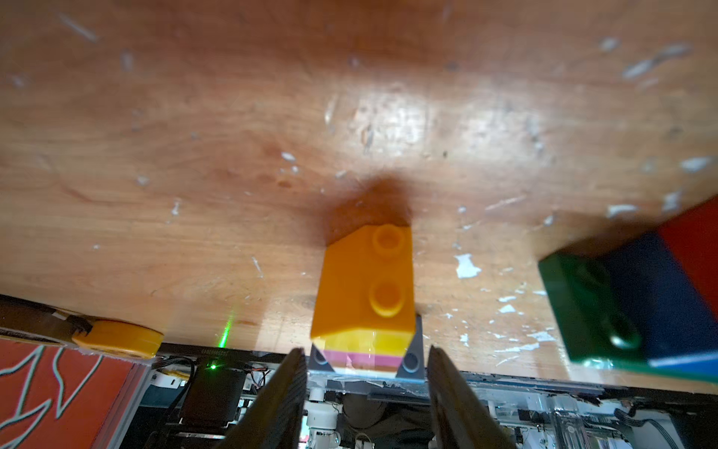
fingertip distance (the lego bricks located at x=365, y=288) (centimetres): 4
